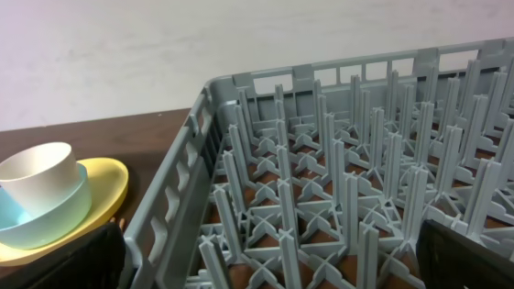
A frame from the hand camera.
- With the least rotation, the arm should get the white cup off the edge of the image. Should the camera yaw right or left?
- right
- Suppose someone nudged the white cup farther from the gripper. In the camera's view, would it shift left or right?
- left
